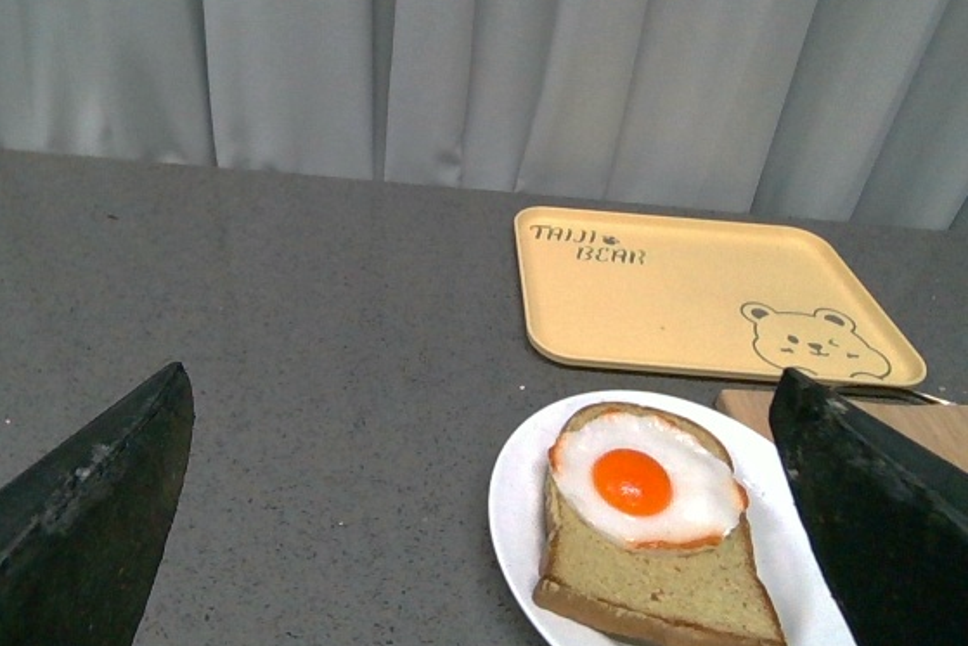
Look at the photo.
**Question:** For the gripper to distance itself from the egg-topped bread slice seen at [657, 598], does it need to move left or right?
**Answer:** left

**Question:** Down or up in the image: which way moves the gripper toward the plate seen at [518, 530]?
**Answer:** down

**Question:** If the goal is clearance from the plate seen at [518, 530], is the correct sideways move for the gripper right or left?
**Answer:** left

